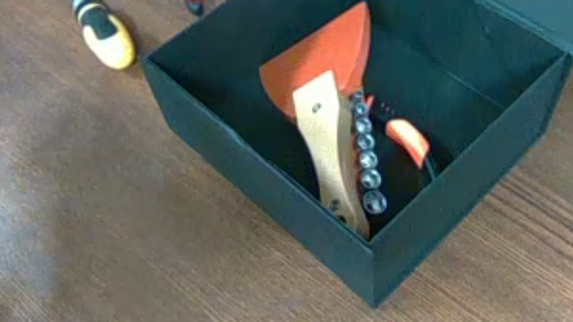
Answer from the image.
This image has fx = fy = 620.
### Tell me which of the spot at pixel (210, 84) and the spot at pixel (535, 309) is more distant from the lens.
the spot at pixel (210, 84)

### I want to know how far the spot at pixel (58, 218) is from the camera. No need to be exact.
0.44m

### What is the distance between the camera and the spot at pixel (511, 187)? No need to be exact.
0.41m

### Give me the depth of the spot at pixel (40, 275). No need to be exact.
0.41m

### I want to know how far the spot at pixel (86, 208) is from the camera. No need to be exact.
0.44m

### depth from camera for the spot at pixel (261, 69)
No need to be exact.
0.48m

